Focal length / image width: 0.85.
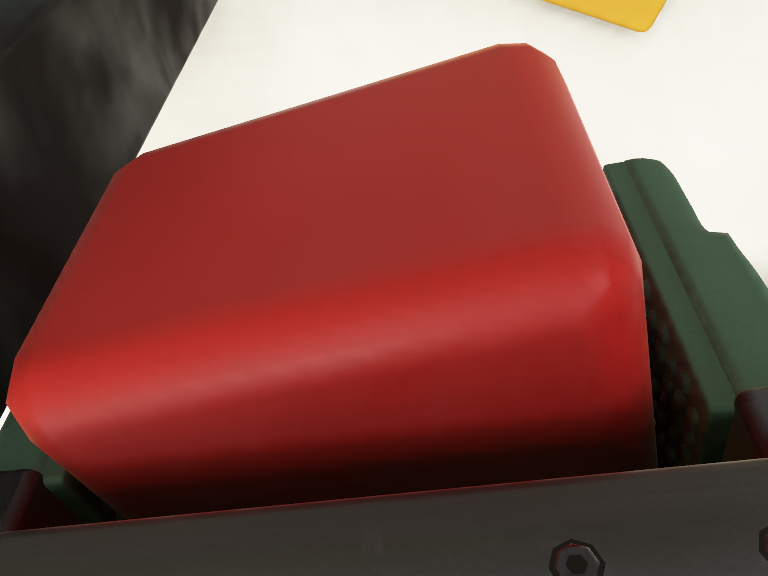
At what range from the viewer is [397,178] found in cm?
7.7

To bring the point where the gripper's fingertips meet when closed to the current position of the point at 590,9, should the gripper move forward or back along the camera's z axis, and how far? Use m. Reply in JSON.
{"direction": "forward", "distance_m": 0.109}

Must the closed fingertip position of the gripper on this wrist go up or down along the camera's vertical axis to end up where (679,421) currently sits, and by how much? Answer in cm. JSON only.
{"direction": "down", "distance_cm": 2.0}

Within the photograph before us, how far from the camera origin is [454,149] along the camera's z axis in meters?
0.077

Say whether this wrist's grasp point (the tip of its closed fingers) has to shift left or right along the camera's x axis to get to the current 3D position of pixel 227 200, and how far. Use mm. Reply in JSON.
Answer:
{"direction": "left", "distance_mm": 22}

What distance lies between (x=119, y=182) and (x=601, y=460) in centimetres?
7.9

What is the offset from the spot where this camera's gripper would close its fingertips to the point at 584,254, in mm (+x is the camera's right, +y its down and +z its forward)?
(17, -1, -70)

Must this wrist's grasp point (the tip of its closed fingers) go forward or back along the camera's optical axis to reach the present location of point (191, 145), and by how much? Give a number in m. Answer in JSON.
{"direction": "back", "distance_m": 0.030}

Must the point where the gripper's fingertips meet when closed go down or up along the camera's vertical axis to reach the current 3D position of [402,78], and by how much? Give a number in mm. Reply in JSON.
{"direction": "up", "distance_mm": 28}

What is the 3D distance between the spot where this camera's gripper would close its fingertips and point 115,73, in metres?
0.078

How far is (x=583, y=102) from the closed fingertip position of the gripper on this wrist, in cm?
18.3

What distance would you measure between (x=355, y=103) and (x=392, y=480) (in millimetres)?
52

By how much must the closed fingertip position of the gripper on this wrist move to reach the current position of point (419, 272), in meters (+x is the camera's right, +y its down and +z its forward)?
(0.002, 0.001, -0.066)

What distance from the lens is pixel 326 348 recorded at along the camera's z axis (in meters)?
0.066

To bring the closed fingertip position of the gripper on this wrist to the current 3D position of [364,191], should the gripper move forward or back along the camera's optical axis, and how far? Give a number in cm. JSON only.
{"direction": "back", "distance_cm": 5.4}

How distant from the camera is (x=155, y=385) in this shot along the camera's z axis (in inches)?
2.77

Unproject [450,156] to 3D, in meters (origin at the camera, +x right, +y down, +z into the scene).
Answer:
(0.008, -0.015, 0.077)

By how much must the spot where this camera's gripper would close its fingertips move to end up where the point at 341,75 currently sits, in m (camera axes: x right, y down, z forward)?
(-0.019, -0.084, 0.137)

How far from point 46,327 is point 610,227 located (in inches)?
2.54

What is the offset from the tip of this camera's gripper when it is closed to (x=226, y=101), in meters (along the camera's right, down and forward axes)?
(-0.067, -0.076, 0.145)
